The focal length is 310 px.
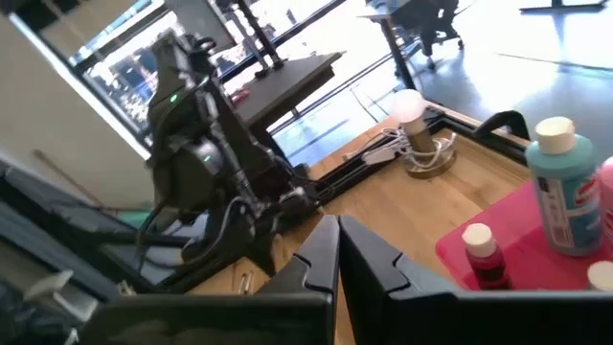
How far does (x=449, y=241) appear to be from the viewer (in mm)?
358

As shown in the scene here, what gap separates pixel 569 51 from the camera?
2.072 m

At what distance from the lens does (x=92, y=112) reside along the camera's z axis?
300.7 centimetres

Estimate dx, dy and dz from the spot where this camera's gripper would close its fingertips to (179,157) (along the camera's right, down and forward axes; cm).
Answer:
(-15.4, -3.4, 22.5)

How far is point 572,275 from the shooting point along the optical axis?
0.325 metres

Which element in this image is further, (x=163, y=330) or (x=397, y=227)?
(x=397, y=227)

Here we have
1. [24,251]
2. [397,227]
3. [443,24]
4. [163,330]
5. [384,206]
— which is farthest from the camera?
[443,24]

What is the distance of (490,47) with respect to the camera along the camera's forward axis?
2.678 meters

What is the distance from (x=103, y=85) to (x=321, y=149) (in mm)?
2253

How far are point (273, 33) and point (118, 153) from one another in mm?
2066

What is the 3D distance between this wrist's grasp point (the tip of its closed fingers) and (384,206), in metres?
0.466

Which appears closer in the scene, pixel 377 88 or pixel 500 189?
pixel 500 189

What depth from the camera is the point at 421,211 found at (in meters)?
0.503

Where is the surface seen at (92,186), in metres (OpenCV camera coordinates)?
(-2.304, 0.151, 3.215)

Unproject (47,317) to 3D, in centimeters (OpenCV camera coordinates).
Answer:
(-59.0, 32.4, 68.3)

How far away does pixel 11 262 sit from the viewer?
2.102 meters

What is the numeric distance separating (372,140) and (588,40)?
227.1cm

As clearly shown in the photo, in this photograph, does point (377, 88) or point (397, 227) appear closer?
point (397, 227)

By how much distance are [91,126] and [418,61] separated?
334.2cm

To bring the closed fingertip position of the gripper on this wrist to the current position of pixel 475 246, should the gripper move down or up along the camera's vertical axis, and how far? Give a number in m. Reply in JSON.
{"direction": "down", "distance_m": 0.054}

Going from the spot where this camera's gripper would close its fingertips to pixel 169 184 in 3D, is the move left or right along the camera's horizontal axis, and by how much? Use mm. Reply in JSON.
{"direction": "left", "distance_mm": 165}

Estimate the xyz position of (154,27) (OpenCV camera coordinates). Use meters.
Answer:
(-1.519, -1.390, 2.957)

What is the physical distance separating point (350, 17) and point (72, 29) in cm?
268.9

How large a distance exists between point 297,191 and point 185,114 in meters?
0.310

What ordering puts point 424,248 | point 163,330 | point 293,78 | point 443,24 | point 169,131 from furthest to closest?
point 443,24 > point 293,78 > point 424,248 > point 169,131 > point 163,330

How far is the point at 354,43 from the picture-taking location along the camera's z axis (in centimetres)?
350.3

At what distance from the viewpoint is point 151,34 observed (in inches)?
117.23
